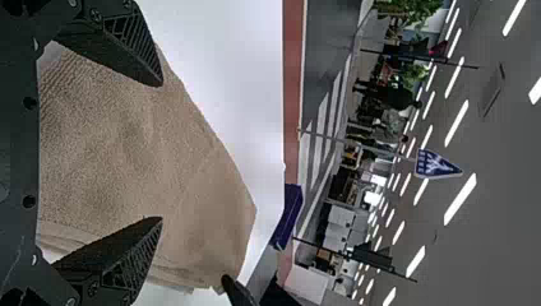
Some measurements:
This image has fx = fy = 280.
distance camera to the surface at (180, 130) = 0.3 m
nearer to lens (the surface at (295, 69) / the surface at (463, 242)) = the surface at (295, 69)
depth at the surface at (58, 233) = 0.2 m
depth order the surface at (405, 260) vs the surface at (388, 199) - farther = the surface at (388, 199)
the surface at (443, 143) observed depth = 6.4 m
